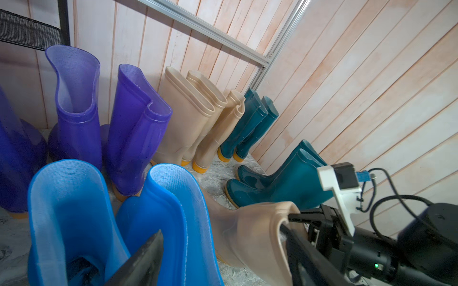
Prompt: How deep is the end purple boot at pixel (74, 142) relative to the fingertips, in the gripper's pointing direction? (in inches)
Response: 5.3 inches

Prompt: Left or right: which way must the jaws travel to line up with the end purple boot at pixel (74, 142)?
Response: left

